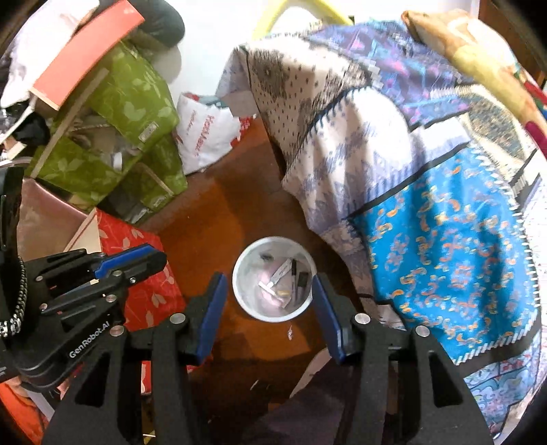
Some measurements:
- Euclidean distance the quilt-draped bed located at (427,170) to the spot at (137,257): 27.6 centimetres
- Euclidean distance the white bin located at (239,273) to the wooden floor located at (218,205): 36.0 centimetres
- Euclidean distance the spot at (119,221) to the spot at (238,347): 55.7 centimetres
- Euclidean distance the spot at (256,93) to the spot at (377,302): 40.6 centimetres
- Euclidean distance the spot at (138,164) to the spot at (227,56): 63.1 centimetres
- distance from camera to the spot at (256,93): 35.0 centimetres
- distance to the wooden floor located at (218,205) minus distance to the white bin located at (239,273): 28.5 centimetres
